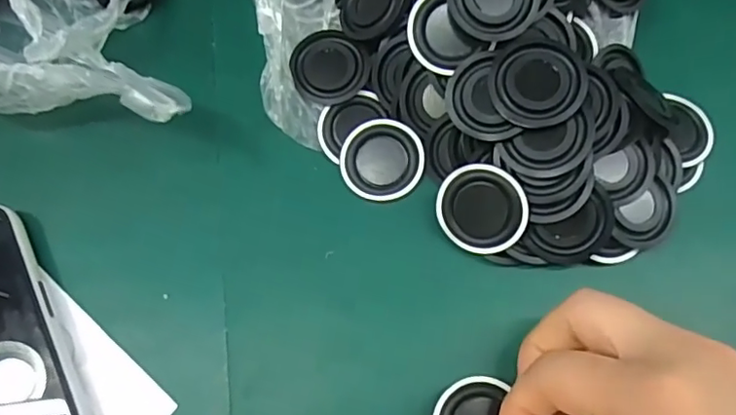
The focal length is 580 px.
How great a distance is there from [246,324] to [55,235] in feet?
0.331

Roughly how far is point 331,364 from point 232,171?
102 mm

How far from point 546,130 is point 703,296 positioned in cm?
10.3

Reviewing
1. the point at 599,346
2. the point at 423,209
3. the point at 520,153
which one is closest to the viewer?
the point at 599,346

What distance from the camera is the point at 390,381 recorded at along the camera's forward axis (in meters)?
0.250

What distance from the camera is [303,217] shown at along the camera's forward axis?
27.0cm

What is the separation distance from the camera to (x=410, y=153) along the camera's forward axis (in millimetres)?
273

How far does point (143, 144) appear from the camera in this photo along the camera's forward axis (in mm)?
283

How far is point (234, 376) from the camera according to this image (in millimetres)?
249

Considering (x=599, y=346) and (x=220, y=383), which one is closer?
(x=599, y=346)

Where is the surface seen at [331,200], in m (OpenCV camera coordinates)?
(-0.017, -0.003, 0.273)

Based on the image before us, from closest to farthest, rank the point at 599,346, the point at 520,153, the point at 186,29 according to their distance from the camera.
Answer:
1. the point at 599,346
2. the point at 520,153
3. the point at 186,29

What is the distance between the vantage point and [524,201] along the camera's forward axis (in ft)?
0.801

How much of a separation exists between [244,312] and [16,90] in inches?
5.57

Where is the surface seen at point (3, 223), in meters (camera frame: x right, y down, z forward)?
(-0.163, 0.007, 0.262)

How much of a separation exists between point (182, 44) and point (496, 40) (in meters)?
0.164

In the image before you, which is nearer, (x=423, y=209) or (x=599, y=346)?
(x=599, y=346)

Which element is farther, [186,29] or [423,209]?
[186,29]

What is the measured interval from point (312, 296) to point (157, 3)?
18.3 cm

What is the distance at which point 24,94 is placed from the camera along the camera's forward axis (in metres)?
0.263

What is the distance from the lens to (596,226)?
246mm

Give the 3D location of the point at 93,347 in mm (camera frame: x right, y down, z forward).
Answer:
(-123, 62, 261)

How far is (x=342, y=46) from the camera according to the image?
285 mm
